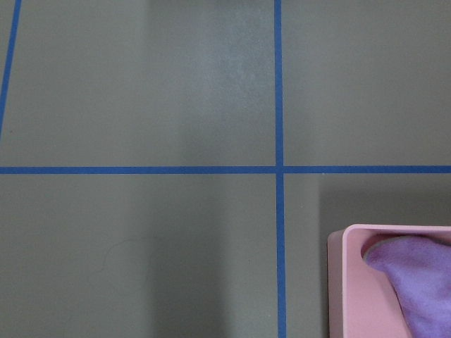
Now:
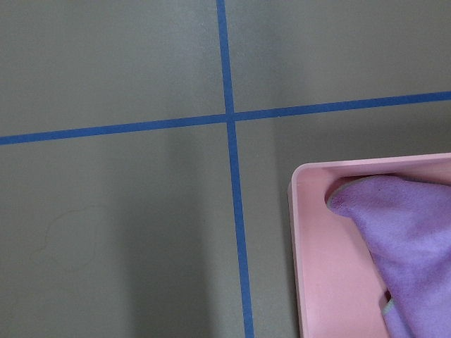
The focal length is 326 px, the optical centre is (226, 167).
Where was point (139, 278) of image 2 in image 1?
[185, 308]
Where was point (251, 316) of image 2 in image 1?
out of view
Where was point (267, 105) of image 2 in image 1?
[313, 162]
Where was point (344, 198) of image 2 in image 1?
[381, 254]
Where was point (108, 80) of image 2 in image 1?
[174, 126]
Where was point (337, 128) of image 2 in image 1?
[376, 189]
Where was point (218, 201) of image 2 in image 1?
[263, 244]
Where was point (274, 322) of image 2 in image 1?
out of view
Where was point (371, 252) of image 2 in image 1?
[402, 306]
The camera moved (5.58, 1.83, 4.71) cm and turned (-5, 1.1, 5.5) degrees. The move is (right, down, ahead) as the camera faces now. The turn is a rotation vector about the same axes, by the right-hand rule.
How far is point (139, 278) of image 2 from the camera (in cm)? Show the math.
Match in image 1: (185, 308)
Lens distortion: small
With the camera's turn undone = (185, 308) rotated by (5, -1.1, -5.5) degrees = (192, 279)
Shift in x = 192 - 139 = 53 px
Pixels from centre = 192 - 226 = -34 px
Depth = (focal length * move right - pixels from centre * move ahead) / shift = (326 * 5.58 - (-34) * 4.71) / 53 = (1819.08 - (-160.14)) / 53 = 1979.22 / 53 = 37.3 cm
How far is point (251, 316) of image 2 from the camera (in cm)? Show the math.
Match in image 1: out of view, so can't triangulate
Depth ≈ 36.6 cm
